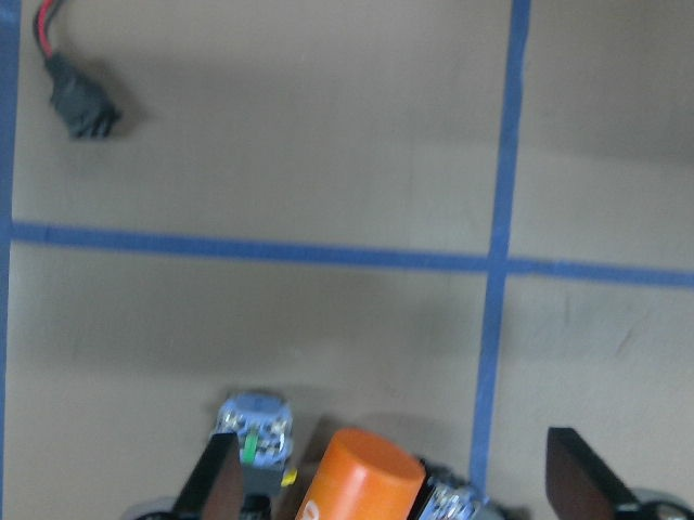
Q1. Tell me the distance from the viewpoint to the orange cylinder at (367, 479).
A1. 21.4cm

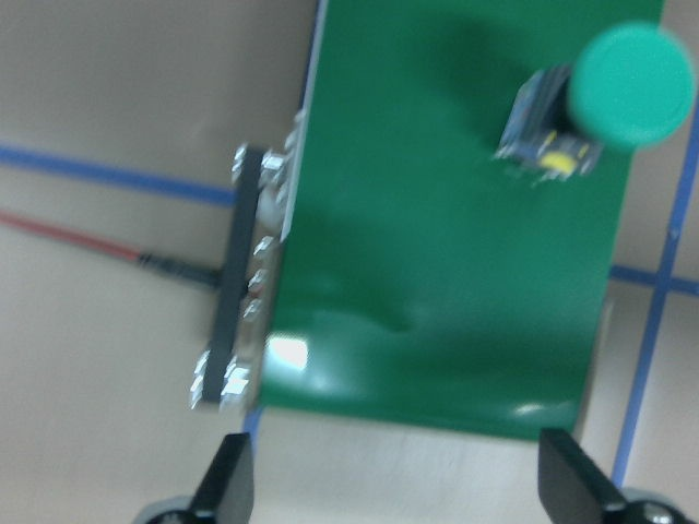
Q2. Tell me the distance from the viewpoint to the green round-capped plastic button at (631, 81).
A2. 17.2cm

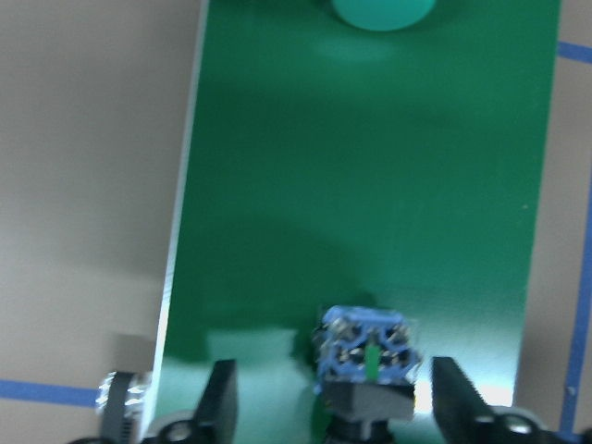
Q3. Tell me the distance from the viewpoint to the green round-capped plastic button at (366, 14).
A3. 17.3cm

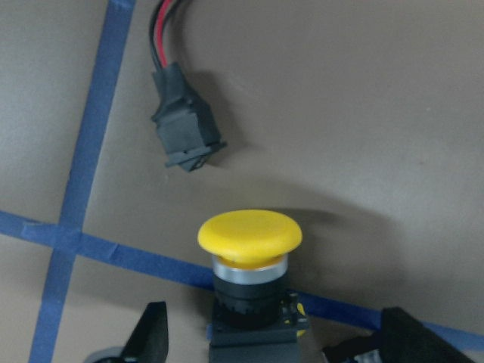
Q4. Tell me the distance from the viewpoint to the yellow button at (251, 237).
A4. 12.5cm

